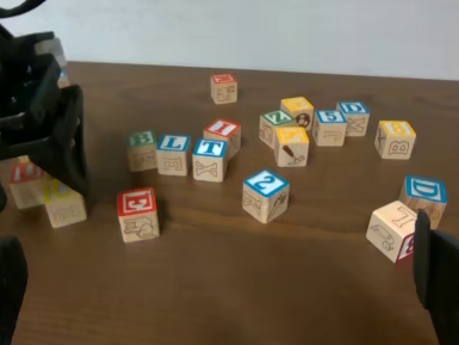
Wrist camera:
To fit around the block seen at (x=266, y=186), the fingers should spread 0.04 m.
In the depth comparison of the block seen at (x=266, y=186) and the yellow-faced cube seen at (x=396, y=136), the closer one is the block.
